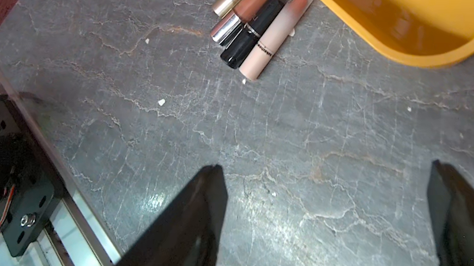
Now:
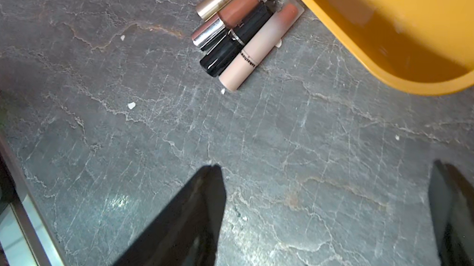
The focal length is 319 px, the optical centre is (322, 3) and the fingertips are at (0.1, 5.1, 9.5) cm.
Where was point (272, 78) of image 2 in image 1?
[288, 65]
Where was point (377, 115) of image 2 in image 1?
[389, 90]
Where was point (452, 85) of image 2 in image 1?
[455, 55]
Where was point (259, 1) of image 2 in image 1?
out of view
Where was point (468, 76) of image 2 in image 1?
[469, 45]
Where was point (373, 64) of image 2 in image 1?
[379, 42]
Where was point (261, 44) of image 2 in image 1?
[275, 34]
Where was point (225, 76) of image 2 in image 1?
[245, 67]
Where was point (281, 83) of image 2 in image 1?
[297, 69]
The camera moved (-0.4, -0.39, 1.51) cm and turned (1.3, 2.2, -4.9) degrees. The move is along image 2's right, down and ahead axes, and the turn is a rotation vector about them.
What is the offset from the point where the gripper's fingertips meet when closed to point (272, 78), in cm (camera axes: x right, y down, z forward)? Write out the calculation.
Match in image 1: (288, 65)
Lens distortion: small
Without the rotation = (288, 65) rotated by (-1.3, -2.2, 4.9) degrees = (270, 69)
Shift in y = 69 − 78 = -9 px, too small to triangulate
Depth ≈ 28.0 cm
Right of the camera ≈ -4.4 cm
Down from the camera ≈ 6.1 cm
From the fingertips = (right, down, depth) − fingertips = (-4.4, 6.1, 28.0) − (0.1, 5.1, 9.5) = (-4.5, 1.0, 18.5) cm
If I closed now, would that point be between the fingertips? no
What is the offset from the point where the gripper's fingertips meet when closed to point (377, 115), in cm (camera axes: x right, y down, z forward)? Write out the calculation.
Match in image 1: (389, 90)
Lens distortion: small, but non-square pixels can throw off triangulation
Depth ≈ 24.0 cm
Right of the camera ≈ 4.1 cm
Down from the camera ≈ 7.9 cm
From the fingertips = (right, down, depth) − fingertips = (4.1, 7.9, 24.0) − (0.1, 5.1, 9.5) = (4.0, 2.8, 14.5) cm
If I closed now, would that point be between the fingertips? no
